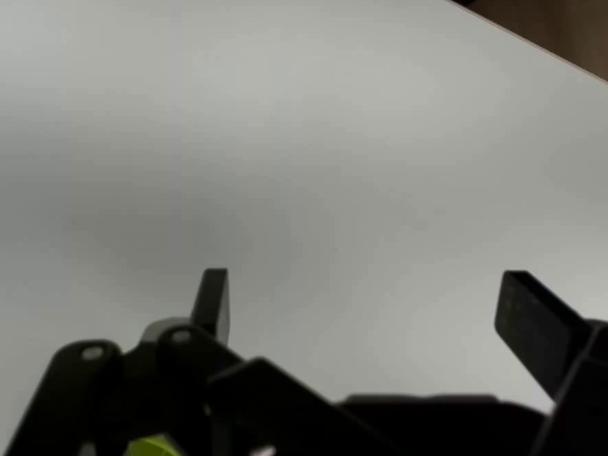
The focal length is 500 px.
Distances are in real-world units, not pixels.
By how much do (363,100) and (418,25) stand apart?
66mm

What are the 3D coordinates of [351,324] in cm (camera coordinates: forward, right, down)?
(40.5, 3.8, 7.7)

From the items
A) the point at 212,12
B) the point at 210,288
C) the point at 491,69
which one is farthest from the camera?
the point at 491,69

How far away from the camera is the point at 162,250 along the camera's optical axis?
0.376 m

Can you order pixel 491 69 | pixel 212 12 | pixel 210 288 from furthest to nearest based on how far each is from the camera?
pixel 491 69 > pixel 212 12 > pixel 210 288

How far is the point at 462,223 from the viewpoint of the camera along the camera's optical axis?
40.5 centimetres

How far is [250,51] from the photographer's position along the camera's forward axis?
0.364m

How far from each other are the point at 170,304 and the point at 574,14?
1.194m

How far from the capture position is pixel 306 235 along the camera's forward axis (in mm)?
390

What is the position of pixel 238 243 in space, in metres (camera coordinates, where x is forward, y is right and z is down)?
(0.383, -0.051, 0.012)

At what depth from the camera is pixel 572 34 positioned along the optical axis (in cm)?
118.2

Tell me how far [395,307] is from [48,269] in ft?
0.885

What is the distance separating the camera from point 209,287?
0.464 ft

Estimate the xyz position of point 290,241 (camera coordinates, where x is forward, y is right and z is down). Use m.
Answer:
(0.389, -0.011, 0.011)

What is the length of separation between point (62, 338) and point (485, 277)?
0.336 meters

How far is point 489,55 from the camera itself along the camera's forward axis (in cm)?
38.7

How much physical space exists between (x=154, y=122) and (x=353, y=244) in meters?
0.176

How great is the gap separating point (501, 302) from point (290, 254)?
0.238m

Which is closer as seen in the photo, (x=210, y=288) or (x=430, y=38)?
(x=210, y=288)

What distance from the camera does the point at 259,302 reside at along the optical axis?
0.392 m

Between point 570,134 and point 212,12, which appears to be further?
point 570,134

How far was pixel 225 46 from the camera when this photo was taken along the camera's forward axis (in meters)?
0.361
